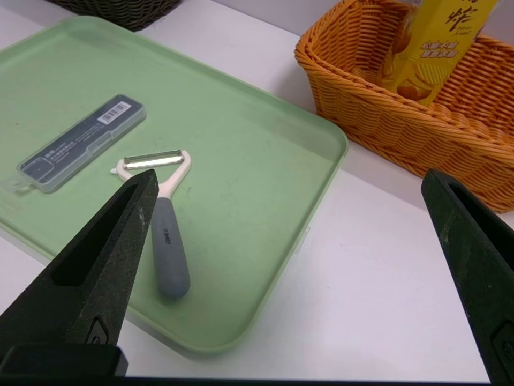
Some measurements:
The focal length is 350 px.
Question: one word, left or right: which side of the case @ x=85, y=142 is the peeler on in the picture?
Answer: right

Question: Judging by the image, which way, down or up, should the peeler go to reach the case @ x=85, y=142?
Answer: up

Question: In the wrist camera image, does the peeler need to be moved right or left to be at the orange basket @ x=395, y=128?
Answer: right

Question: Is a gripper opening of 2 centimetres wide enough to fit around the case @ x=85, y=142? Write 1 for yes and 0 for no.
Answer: 0

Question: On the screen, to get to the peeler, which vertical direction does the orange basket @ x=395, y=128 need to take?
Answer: down

